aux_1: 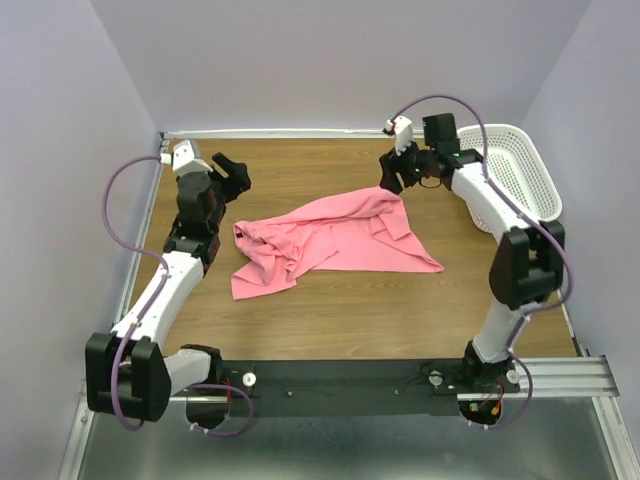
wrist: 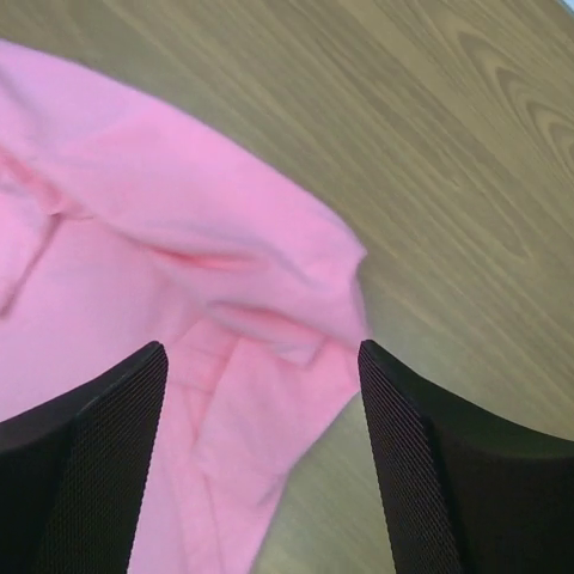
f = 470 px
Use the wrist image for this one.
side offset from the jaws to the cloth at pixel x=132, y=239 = 8.9 cm to the left
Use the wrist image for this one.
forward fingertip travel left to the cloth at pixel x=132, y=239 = 14.3 cm
